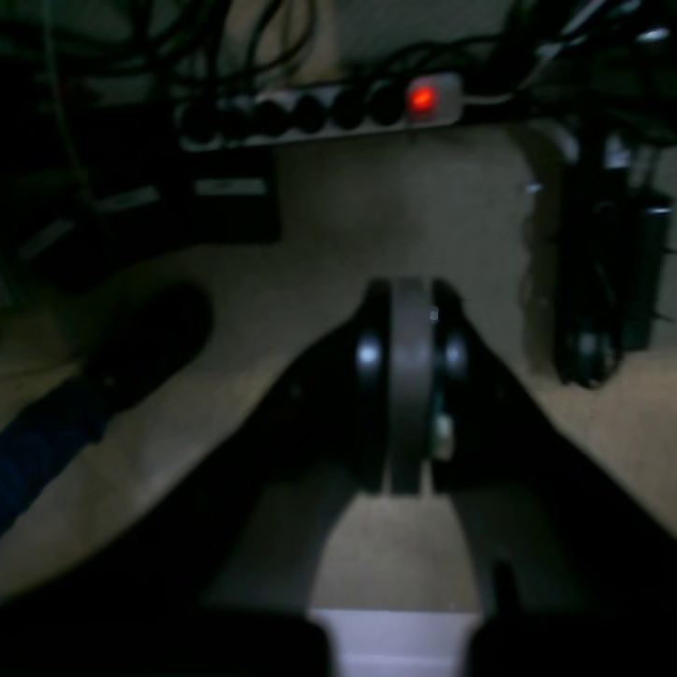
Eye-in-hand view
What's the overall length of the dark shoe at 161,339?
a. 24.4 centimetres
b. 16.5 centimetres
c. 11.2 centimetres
b
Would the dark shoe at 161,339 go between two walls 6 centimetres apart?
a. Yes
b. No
b
